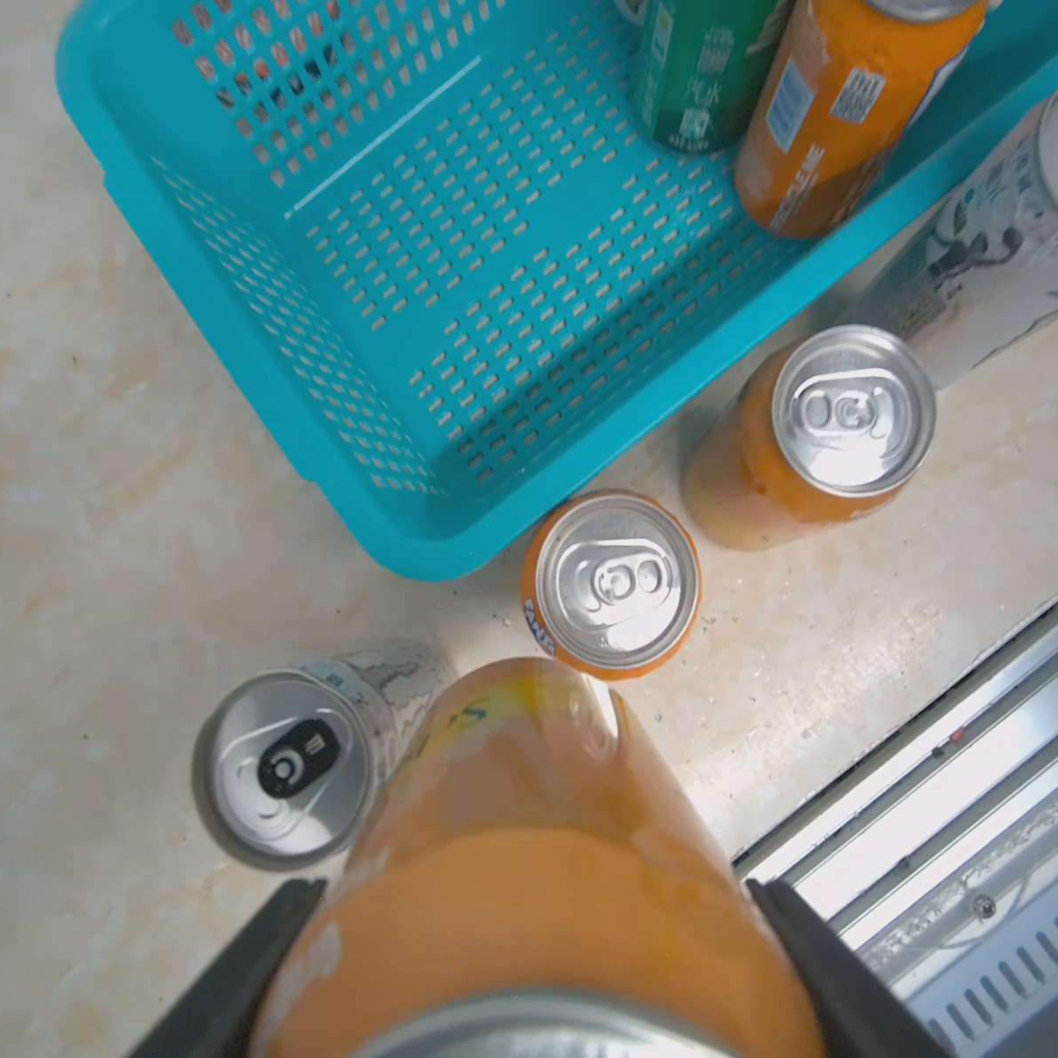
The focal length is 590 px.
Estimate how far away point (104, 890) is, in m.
0.31
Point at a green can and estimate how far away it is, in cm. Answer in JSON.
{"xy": [711, 41], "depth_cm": 24.5}
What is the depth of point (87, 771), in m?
0.32
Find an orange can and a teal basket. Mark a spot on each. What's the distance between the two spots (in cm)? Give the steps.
Orange can: at (869, 56), depth ≈ 20.7 cm
Teal basket: at (464, 280), depth ≈ 32.1 cm
Offset in the image plane ≈ 15.3 cm
Depth offset = 32.1 − 20.7 = 11.4 cm
Total distance = √(offset in the image plane² + depth offset²) = √(15.3² + 11.4²) = 19.1 cm
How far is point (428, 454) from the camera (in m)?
0.31
